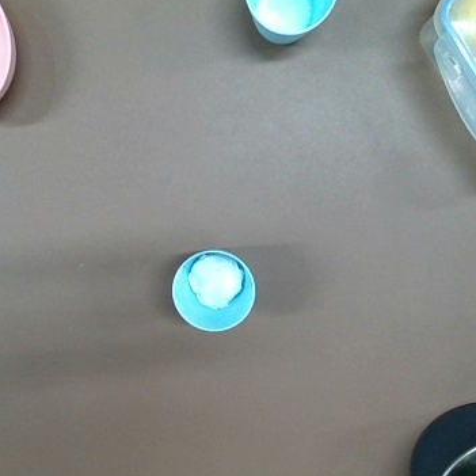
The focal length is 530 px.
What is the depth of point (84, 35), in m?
0.50
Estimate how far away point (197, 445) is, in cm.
62.4
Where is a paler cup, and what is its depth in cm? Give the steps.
Position in the image: (214, 289)
Edges: (178, 273), (251, 309)
Size in pixels = √((251 - 178)² + (309 - 273)²) = 81 px
True size ≈ 8.5 cm
Depth = focal length · true size / size in pixels = 530 · 8.5 / 81 = 55.6 cm
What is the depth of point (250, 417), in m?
0.61
